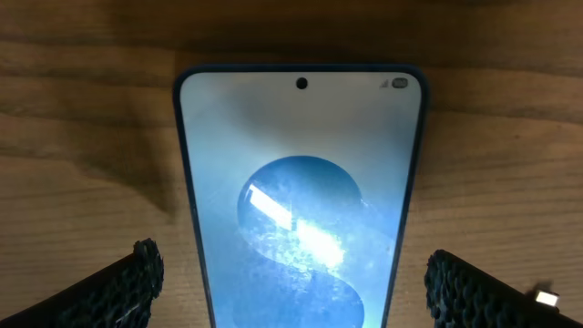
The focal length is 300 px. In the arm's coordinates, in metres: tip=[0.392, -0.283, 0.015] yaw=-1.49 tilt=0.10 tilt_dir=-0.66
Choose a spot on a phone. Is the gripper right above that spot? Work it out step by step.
Phone: pixel (301, 182)
Going straight down, the gripper lands at: (288, 246)
Gap right in the picture ≈ 0.004 m
Gap up in the picture ≈ 0.026 m
Picture right, in the arm's axes = (cos(yaw), sin(yaw)) = (cos(-1.49), sin(-1.49)) = (0.081, -0.997)
Picture up, in the arm's axes = (-sin(yaw), cos(yaw)) = (0.997, 0.081)
Move = gap right × picture right + gap up × picture up = 0.004 × (0.081, -0.997) + 0.026 × (0.997, 0.081) = (0.026, -0.002) m
Goal = tip + move = (0.392, -0.283) + (0.026, -0.002) = (0.418, -0.285) m
Distance to move = √(0.026² + (-0.002)²) = 0.026 m
Lined up (within 0.02 m)? 0.026 ≥ 0.02, so no
